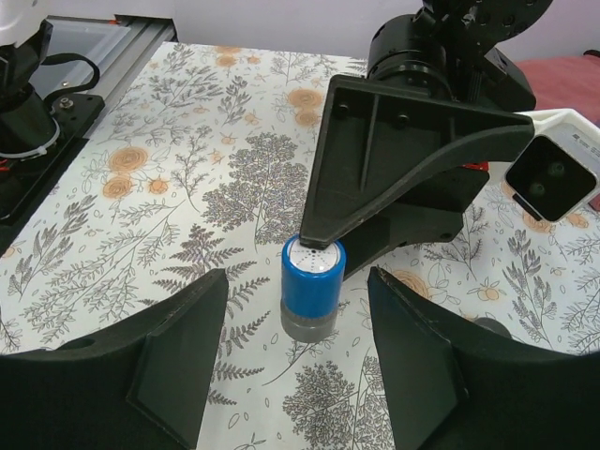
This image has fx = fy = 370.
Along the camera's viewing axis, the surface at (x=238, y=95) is 46.2 cm out.
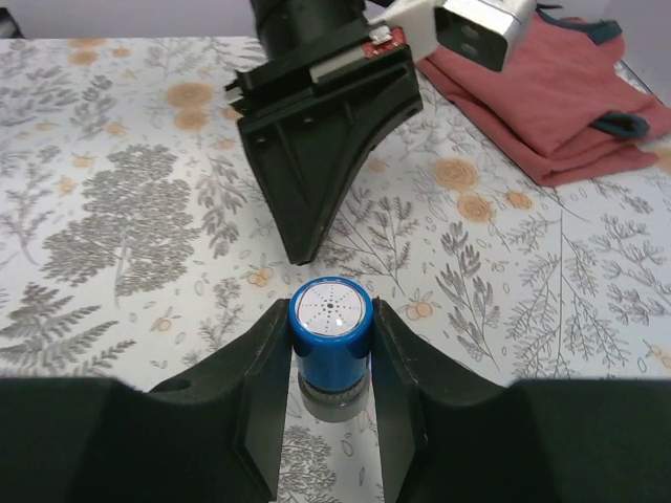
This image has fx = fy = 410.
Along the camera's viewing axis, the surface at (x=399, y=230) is 30.8 cm out.
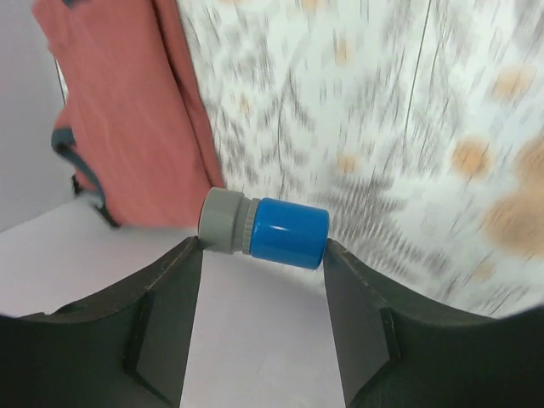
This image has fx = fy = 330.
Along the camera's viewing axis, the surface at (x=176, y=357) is 10.7 cm out.
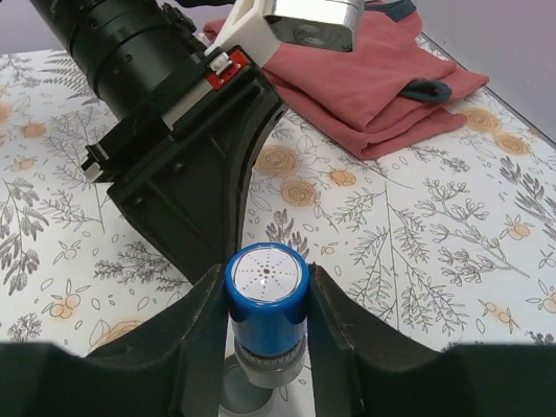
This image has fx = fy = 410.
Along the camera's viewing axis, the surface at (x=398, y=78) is 36.4 cm out.
